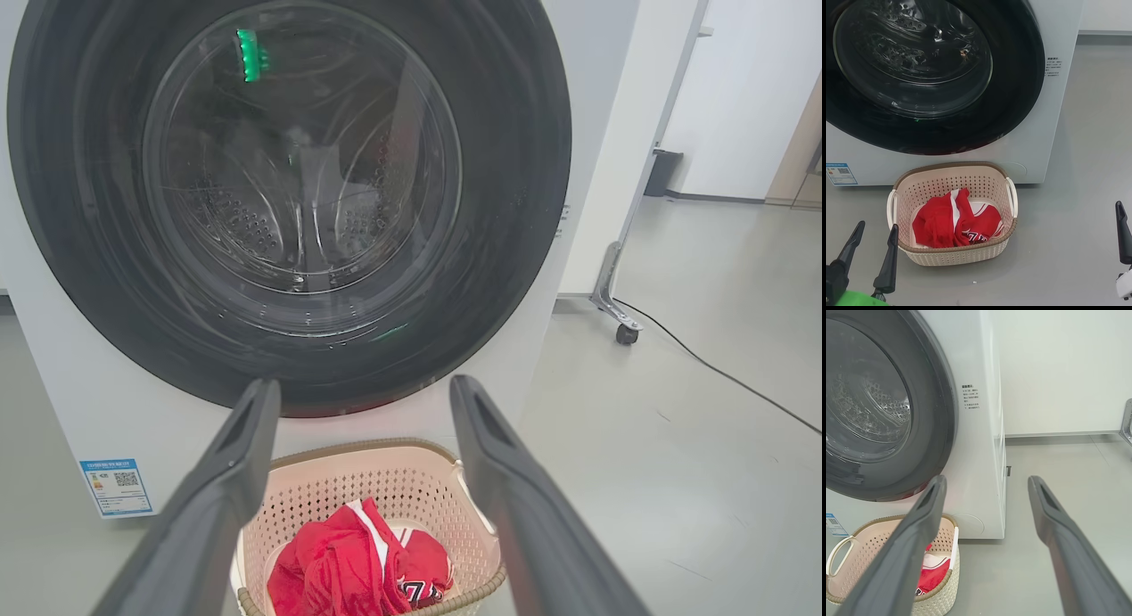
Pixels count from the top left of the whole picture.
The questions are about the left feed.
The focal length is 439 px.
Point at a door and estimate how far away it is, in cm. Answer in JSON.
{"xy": [290, 178], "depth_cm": 42.0}
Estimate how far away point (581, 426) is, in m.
0.79
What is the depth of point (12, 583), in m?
0.48
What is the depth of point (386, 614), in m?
0.39
